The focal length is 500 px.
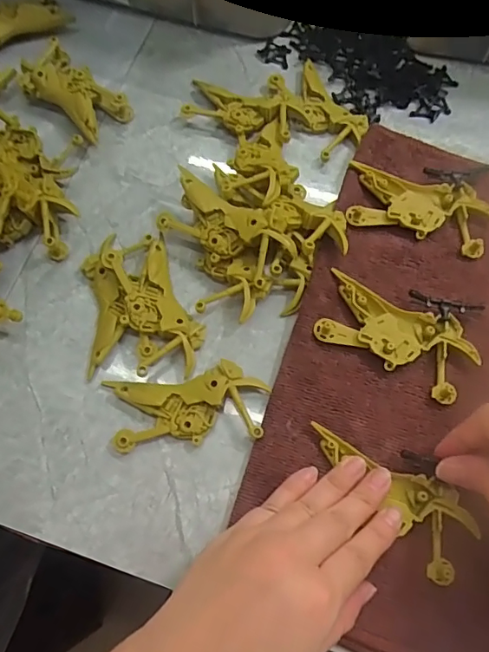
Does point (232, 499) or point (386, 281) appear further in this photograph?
point (386, 281)

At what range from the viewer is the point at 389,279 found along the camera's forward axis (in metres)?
0.35

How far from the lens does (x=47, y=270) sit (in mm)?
360

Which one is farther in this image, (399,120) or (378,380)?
(399,120)

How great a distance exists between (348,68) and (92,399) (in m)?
0.34

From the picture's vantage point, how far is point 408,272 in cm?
34.9

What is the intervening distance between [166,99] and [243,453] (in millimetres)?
295

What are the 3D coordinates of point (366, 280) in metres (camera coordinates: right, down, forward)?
(0.084, -0.031, 0.344)

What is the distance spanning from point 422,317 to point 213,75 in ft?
0.88

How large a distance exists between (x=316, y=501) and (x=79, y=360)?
0.18 meters

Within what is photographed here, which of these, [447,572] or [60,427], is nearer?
[447,572]

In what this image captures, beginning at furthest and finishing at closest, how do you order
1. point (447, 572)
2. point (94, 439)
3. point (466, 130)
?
point (466, 130) → point (94, 439) → point (447, 572)

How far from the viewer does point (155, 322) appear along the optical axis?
0.33 m

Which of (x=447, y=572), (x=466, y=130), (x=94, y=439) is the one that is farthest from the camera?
(x=466, y=130)

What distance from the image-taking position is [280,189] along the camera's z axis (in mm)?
348

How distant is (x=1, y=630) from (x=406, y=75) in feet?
1.86

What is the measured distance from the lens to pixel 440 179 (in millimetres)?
364

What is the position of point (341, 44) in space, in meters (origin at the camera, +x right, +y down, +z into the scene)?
(0.084, -0.243, 0.431)

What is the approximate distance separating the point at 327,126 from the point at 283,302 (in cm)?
15.5

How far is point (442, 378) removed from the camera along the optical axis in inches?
12.59

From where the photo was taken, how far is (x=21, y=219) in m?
0.35

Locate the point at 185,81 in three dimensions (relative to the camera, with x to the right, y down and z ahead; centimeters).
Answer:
(-5.0, -20.6, 42.0)

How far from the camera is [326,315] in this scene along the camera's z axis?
0.34 m
